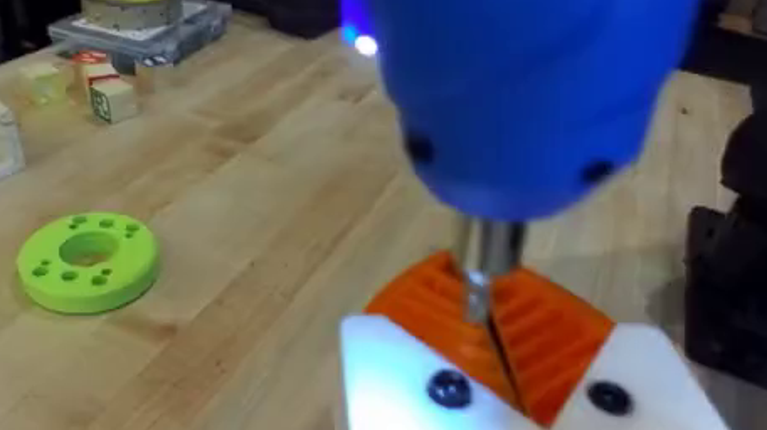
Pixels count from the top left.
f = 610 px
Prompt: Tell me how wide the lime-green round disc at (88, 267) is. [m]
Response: 0.086

